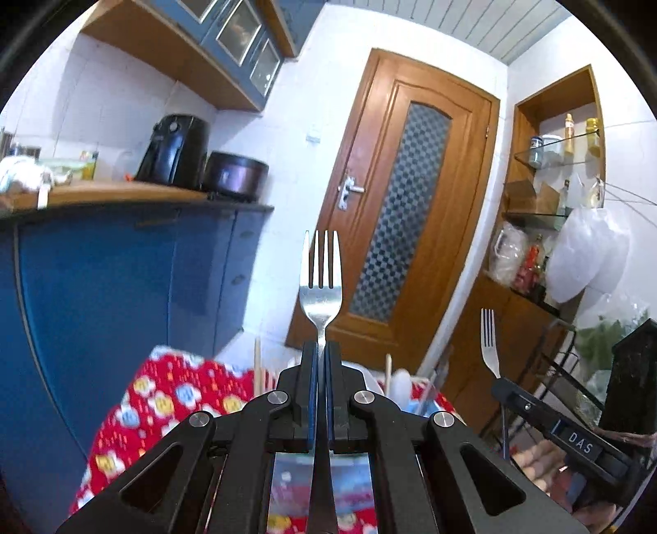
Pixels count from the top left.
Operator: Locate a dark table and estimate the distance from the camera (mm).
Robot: No dark table in view, so I can't say.
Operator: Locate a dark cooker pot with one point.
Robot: (236, 177)
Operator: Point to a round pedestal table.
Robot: I don't see a round pedestal table.
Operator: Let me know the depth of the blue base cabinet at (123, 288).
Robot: Estimated at 444 millimeters.
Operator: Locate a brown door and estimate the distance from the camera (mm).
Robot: (411, 197), 1248 millimeters
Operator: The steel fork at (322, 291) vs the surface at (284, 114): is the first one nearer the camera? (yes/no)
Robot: Yes.
